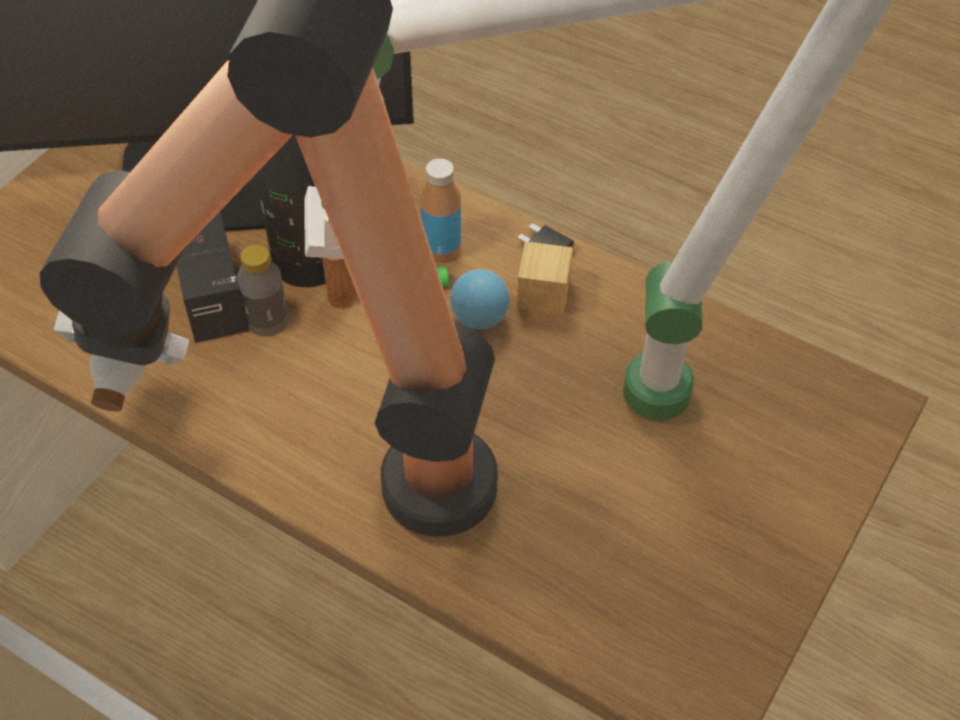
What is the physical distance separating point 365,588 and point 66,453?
0.537m

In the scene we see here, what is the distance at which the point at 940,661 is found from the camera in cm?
205.1

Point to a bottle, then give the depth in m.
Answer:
(262, 292), 1.419 m

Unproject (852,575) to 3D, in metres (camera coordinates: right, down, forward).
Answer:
(0.609, 0.352, 2.143)

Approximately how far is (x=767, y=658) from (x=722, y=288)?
1.358 m

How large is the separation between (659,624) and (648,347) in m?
0.282

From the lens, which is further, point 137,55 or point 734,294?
point 734,294

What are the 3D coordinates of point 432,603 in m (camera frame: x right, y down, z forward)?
(-0.046, 0.237, 1.276)

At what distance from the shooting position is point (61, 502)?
2191 millimetres

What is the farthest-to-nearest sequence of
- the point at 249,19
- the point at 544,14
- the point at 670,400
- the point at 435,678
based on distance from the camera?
the point at 435,678
the point at 670,400
the point at 544,14
the point at 249,19

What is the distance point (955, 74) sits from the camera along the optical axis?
2.903 meters

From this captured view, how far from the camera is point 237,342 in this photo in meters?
1.473

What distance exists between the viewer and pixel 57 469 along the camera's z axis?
2139 mm

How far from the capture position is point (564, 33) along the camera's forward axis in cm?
298.5

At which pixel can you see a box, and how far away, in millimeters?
(211, 285), 1424 millimeters

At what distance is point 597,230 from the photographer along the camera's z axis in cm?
261.1

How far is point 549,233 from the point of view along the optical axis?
5.094ft

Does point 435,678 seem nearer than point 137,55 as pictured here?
No

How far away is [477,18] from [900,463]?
4.925 feet
